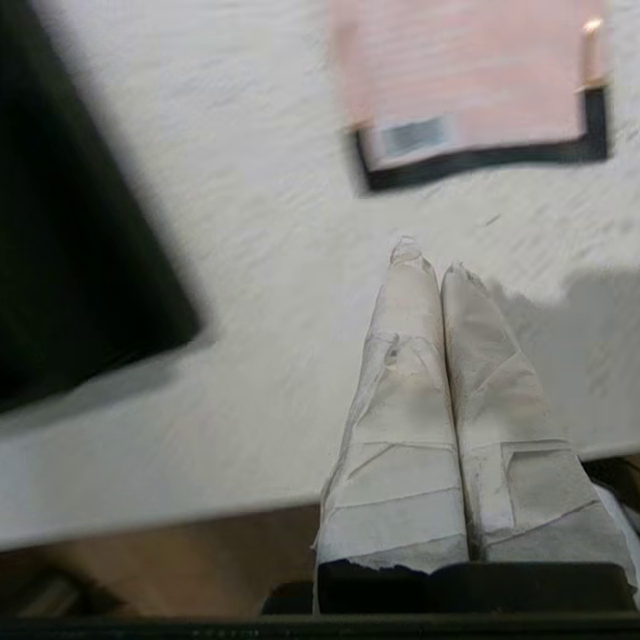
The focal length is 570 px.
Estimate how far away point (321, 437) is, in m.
0.245
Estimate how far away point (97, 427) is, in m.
0.286
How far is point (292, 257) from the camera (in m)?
0.215
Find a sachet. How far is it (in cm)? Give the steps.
Position in the image: (472, 97)
Edges: (341, 97), (608, 90)
Apparent size = √((608 - 341)² + (97 - 90)²) = 267 px
True size ≈ 8.3 cm
Depth = focal length · true size / apparent size = 570 · 8.3 / 267 = 17.7 cm
